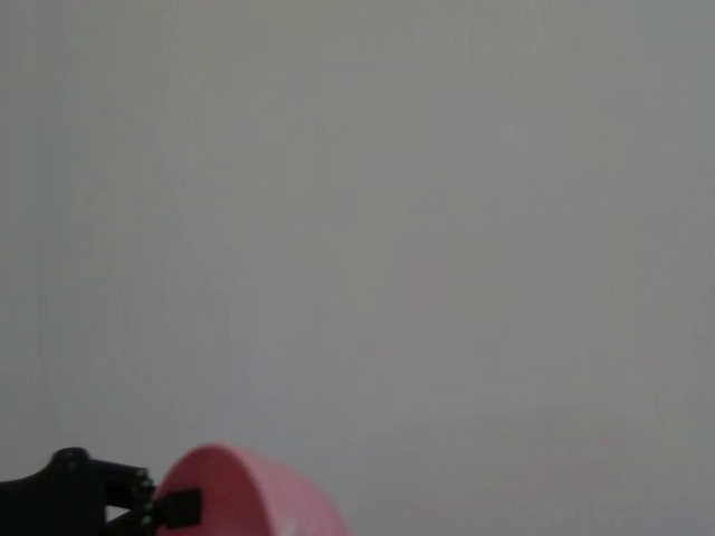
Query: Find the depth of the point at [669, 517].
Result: 42.7 cm
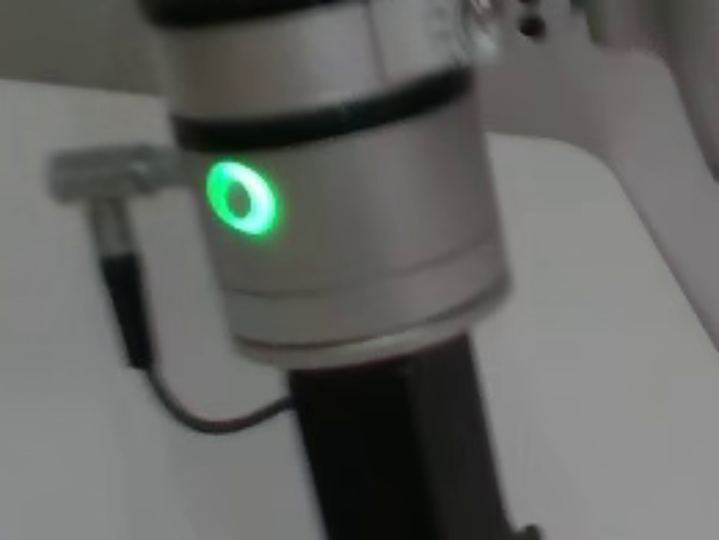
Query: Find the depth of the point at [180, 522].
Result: 56.6 cm
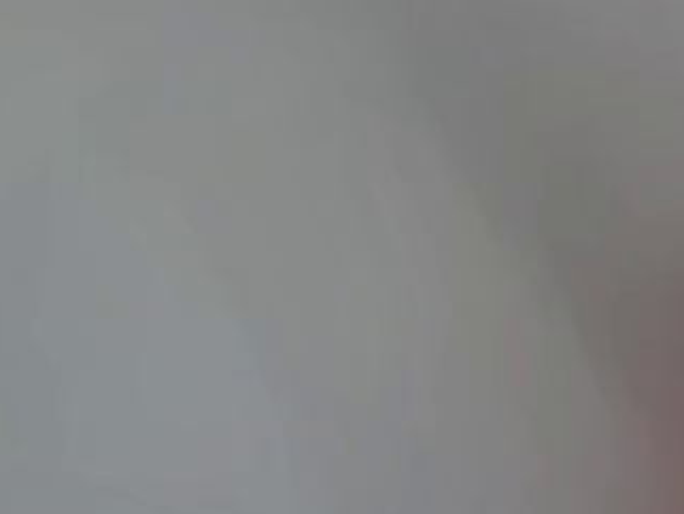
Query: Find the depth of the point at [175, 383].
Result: 26.6 cm
